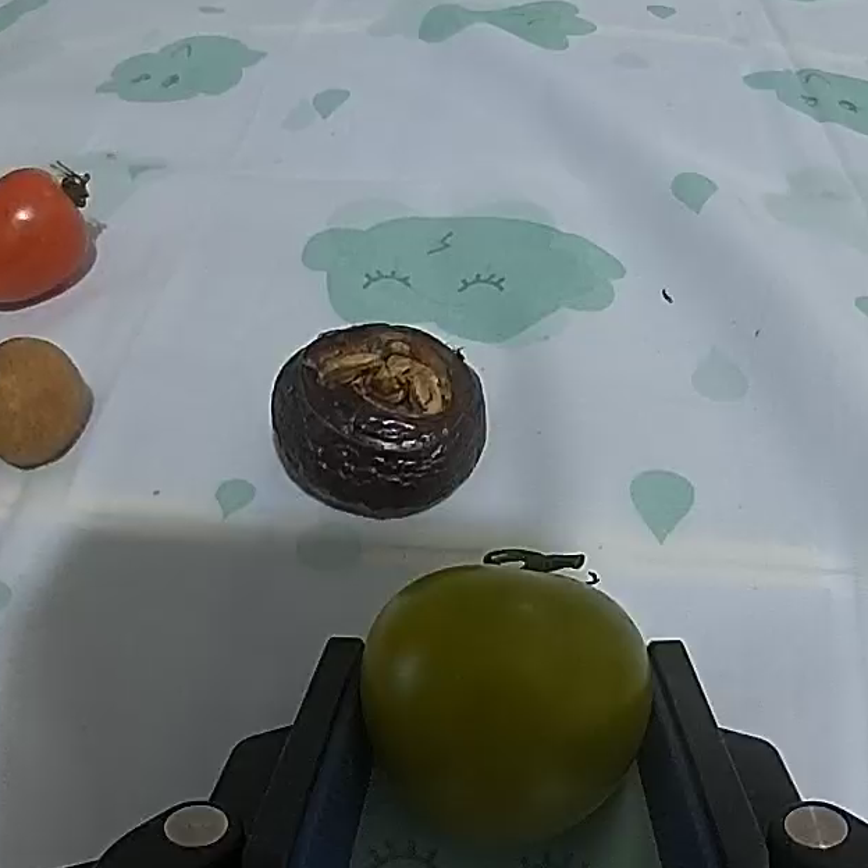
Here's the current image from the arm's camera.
Can I get the width of the green tomato at pixel x=508, y=682?
35 mm

depth of the red tomato at pixel x=21, y=242
174 mm

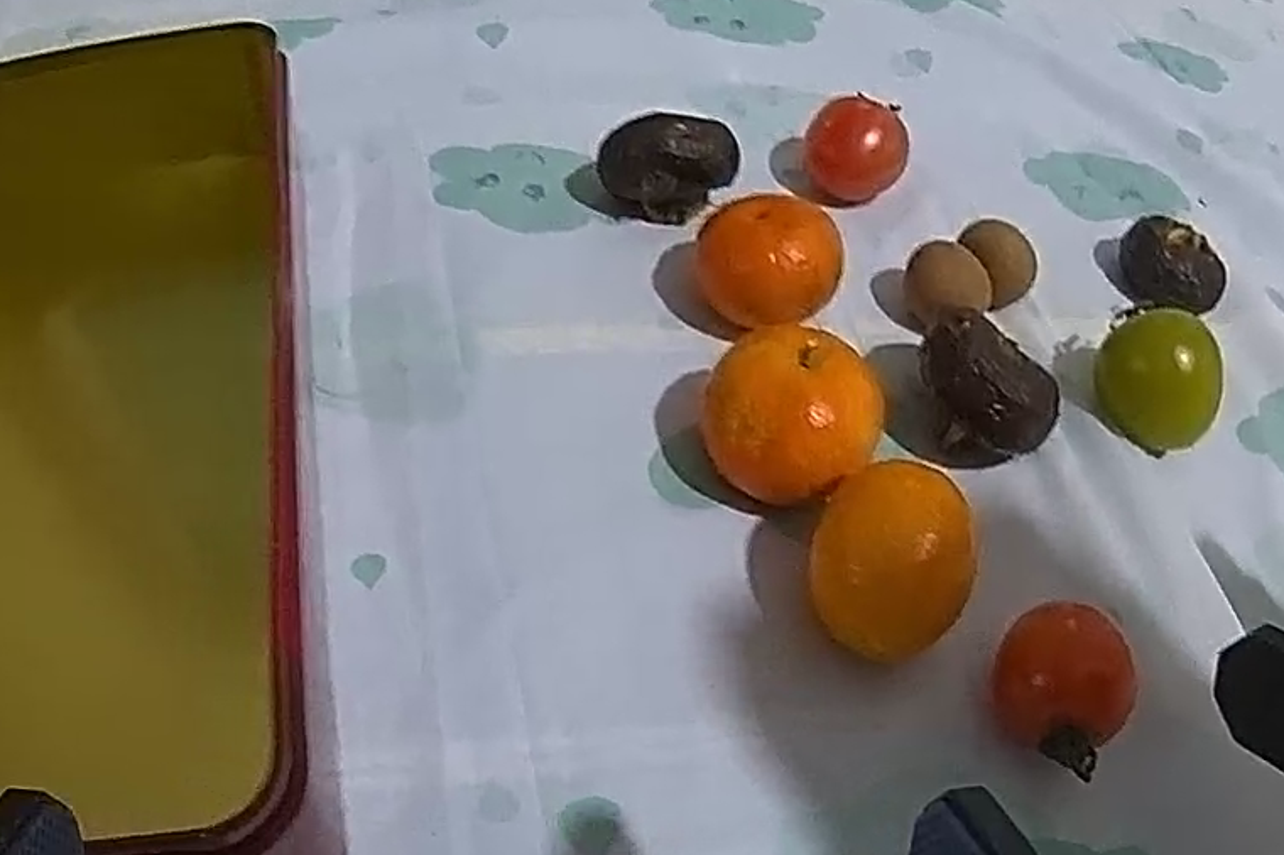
Can I get the width of the dark wrinkled fruit at pixel x=659, y=168?
40 mm

depth of the dark wrinkled fruit at pixel x=659, y=168
271 mm

